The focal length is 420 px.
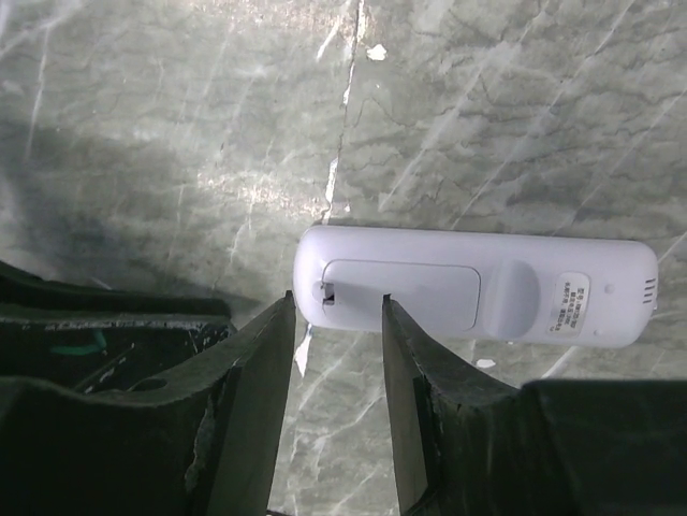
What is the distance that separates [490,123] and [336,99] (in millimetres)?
60

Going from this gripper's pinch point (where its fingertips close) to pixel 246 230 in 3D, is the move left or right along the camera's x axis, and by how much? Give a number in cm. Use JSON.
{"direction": "left", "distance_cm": 4.2}

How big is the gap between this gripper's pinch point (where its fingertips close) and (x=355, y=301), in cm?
2.2

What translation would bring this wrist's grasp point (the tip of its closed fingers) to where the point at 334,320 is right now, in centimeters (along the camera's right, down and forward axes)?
(-0.2, 0.8, 2.5)

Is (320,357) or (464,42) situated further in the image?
(320,357)

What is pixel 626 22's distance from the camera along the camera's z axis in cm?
14.3

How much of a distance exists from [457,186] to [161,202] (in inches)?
5.14

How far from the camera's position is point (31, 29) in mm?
171

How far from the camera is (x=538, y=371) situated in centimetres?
19.5

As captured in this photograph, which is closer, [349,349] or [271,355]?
[271,355]

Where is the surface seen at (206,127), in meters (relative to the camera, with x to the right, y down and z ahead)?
(-0.060, -0.053, 0.176)

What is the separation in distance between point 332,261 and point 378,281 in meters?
0.020

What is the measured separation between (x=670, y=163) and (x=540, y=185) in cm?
4.7

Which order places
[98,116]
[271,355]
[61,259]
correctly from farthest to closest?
[61,259], [98,116], [271,355]

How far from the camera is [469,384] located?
0.253 ft

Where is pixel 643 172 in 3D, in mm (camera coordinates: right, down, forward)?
(111, -32, 159)

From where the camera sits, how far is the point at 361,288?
168mm

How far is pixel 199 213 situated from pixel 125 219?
1.49 inches

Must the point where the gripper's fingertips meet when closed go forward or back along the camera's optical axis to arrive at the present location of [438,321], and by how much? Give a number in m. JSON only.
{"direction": "forward", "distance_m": 0.021}

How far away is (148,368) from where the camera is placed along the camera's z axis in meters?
0.163

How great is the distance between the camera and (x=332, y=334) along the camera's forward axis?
0.666 ft

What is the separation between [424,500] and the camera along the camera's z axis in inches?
2.90

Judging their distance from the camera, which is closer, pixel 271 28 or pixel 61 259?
pixel 271 28

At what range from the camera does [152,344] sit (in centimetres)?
16.3

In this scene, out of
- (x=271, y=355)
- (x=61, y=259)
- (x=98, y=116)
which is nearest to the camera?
(x=271, y=355)

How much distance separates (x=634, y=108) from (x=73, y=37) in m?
0.220

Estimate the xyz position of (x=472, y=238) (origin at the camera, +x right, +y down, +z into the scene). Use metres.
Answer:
(0.047, -0.007, 0.163)
